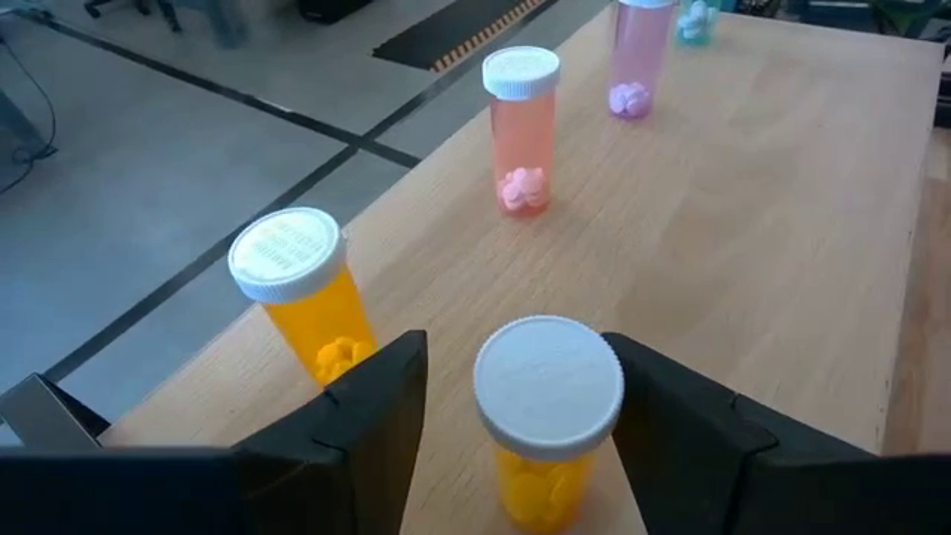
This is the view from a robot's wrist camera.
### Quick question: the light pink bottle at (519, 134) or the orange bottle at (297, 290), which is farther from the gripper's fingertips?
The light pink bottle

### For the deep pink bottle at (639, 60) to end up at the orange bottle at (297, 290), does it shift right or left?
Left

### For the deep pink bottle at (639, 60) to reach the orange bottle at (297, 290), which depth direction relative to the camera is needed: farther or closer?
Closer

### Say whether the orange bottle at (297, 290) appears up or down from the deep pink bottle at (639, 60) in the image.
Down

